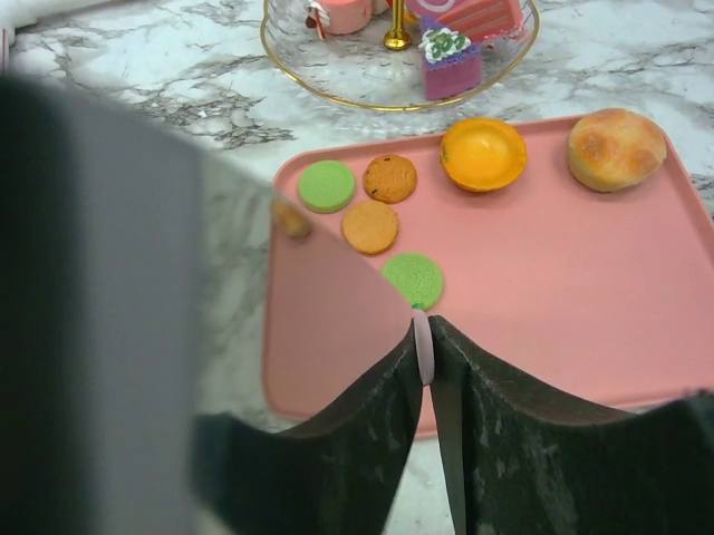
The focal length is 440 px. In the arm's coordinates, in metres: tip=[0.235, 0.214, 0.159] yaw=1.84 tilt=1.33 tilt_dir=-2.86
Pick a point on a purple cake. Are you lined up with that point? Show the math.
Purple cake: at (452, 58)
Where the gripper would land if lowered vertically: (371, 401)
Gap right in the image ≈ 0.074 m
Gap up in the image ≈ 0.256 m
Image right, in the arm's axes = (cos(yaw), sin(yaw)) = (cos(1.84), sin(1.84)) = (-0.266, 0.964)
Image up, in the arm's axes = (-sin(yaw), cos(yaw)) = (-0.964, -0.266)
Move = gap right × image right + gap up × image up = 0.074 × (-0.266, 0.964) + 0.256 × (-0.964, -0.266) = (-0.266, 0.003) m
New position = tip + move = (0.235, 0.214) + (-0.266, 0.003) = (-0.031, 0.217) m
Length of the move = √((-0.266)² + 0.003²) = 0.266 m
Lined up (within 0.02 m)? 0.266 ≥ 0.02, so no
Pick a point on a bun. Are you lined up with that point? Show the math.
Bun: at (616, 145)
Where the gripper would land if lowered vertically: (371, 401)
Gap right in the image ≈ 0.177 m
Gap up in the image ≈ 0.162 m
Image right, in the arm's axes = (cos(yaw), sin(yaw)) = (cos(1.84), sin(1.84)) = (-0.266, 0.964)
Image up, in the arm's axes = (-sin(yaw), cos(yaw)) = (-0.964, -0.266)
Move = gap right × image right + gap up × image up = 0.177 × (-0.266, 0.964) + 0.162 × (-0.964, -0.266) = (-0.203, 0.128) m
New position = tip + move = (0.235, 0.214) + (-0.203, 0.128) = (0.032, 0.342) m
Length of the move = √((-0.203)² + 0.128²) = 0.240 m
Lined up (within 0.02 m)? 0.240 ≥ 0.02, so no
